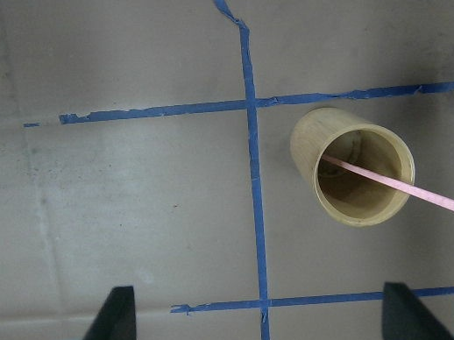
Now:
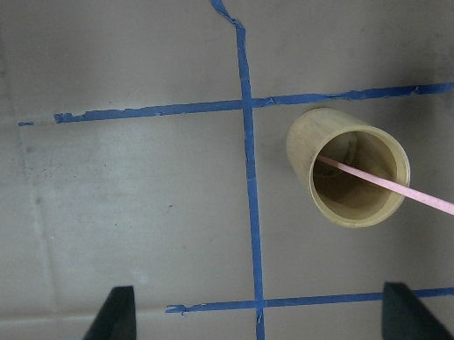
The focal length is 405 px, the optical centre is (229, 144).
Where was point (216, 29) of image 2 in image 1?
[220, 29]
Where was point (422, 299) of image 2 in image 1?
[424, 298]
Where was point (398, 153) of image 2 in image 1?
[403, 152]
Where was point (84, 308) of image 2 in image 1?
[90, 309]
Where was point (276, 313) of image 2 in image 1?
[281, 312]
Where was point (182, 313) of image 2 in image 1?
[187, 313]
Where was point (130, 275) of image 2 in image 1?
[135, 275]
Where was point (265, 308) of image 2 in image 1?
[269, 308]
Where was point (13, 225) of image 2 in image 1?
[19, 226]
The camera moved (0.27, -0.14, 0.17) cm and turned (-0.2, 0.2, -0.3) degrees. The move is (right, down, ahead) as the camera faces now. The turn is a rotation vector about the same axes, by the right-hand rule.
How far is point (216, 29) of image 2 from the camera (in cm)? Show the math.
In image 1: (220, 29)
Lens distortion: small
Without the rotation = (220, 29) rotated by (0.2, -0.2, 0.3) degrees = (219, 27)
Parallax in x = 219 − 216 = 3 px, too small to triangulate
Depth by eye ≈ 41.8 cm
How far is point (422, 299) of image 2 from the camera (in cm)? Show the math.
In image 1: (424, 298)
Lens distortion: small
Without the rotation = (424, 298) rotated by (0.2, -0.2, 0.3) degrees = (421, 297)
Parallax in y = 297 − 299 = -2 px, too small to triangulate
Depth by eye ≈ 47.9 cm
